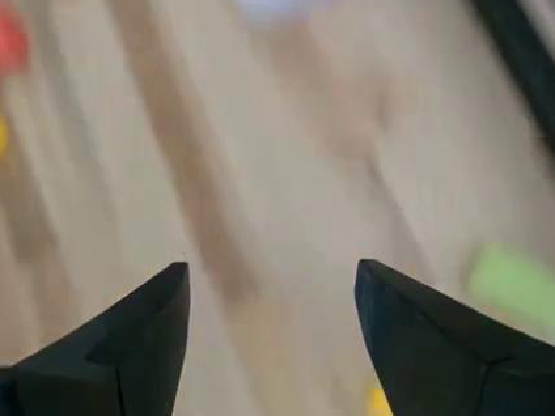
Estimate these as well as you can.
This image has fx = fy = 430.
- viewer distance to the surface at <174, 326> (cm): 9
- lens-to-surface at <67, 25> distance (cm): 31
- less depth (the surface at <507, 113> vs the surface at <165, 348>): surface at <165, 348>
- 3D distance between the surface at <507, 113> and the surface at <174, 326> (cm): 26
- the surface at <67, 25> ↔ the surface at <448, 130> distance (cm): 28
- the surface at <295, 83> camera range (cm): 29
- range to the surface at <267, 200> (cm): 28
